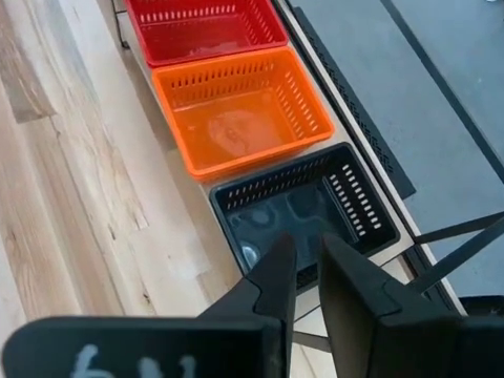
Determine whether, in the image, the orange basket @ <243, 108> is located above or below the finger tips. above
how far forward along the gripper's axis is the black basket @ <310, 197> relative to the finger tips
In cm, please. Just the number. 25.7
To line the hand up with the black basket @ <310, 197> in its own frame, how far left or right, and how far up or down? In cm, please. right by 2.9, down by 8.6
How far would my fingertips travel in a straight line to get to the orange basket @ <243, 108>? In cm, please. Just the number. 30.9
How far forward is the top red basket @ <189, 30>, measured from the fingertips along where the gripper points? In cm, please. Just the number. 36.7
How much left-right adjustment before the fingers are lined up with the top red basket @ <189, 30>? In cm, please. left by 11.7
